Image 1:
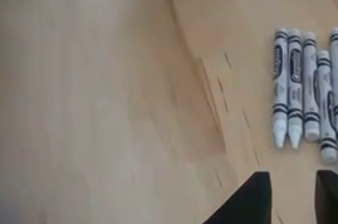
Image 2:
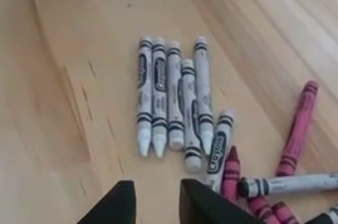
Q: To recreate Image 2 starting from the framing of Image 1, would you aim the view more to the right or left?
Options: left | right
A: right
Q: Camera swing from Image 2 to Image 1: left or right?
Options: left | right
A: left
